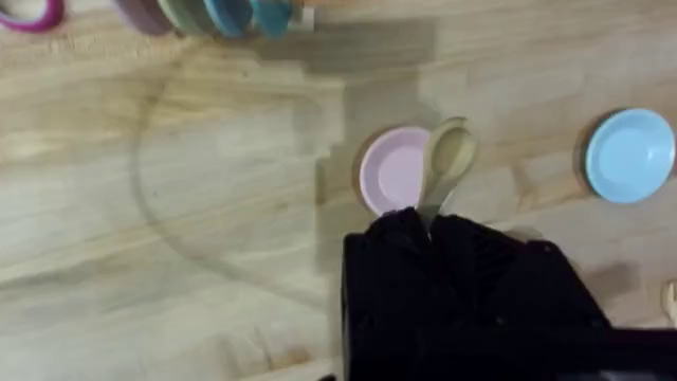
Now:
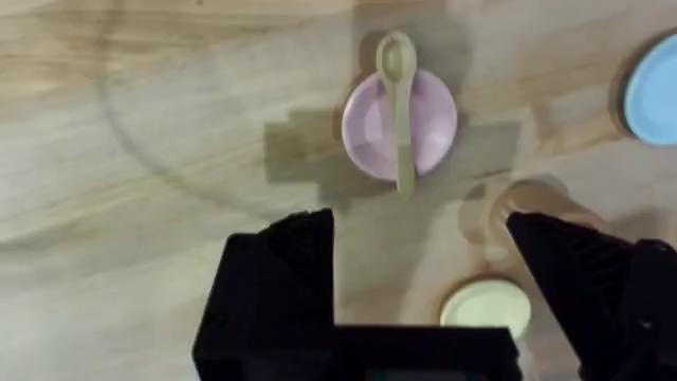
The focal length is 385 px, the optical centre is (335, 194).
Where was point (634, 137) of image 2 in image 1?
[597, 195]
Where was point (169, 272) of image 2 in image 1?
[189, 307]
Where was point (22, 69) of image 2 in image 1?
[93, 121]
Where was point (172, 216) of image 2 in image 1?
[199, 253]
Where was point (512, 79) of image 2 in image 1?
[493, 144]
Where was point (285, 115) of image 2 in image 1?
[306, 167]
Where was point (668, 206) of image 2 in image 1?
[635, 258]
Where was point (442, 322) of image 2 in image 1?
hidden
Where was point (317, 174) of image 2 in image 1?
[330, 218]
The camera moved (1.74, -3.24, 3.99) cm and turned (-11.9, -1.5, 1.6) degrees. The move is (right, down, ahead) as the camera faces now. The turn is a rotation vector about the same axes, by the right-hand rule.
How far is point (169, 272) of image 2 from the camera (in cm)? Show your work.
In image 1: (189, 307)
Lens distortion: small
With the camera's turn undone = (189, 307) rotated by (11.9, 1.5, -1.6) degrees = (208, 227)
Disparity in y = 227 - 272 = -45 px
Pixels from centre = 227 - 194 = 33 px
Depth = (focal length * move down - pixels from centre * move ahead) / disparity = (385 * (-3.24) - 33 * 3.99) / (-45) = (-1247.4 - 131.67) / (-45) = -1379.07 / (-45) = 30.6 cm
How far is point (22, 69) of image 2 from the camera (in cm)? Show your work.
In image 1: (93, 121)
Lens distortion: small
With the camera's turn undone = (93, 121) rotated by (11.9, 1.5, -1.6) degrees = (89, 43)
Disparity in x = 89 - 22 = 67 px
Pixels from centre = 89 - 335 = -246 px
Depth = (focal length * move right - pixels from centre * move ahead) / disparity = (385 * 1.74 - (-246) * 3.99) / 67 = (669.9 - (-981.54)) / 67 = 1651.44 / 67 = 24.6 cm
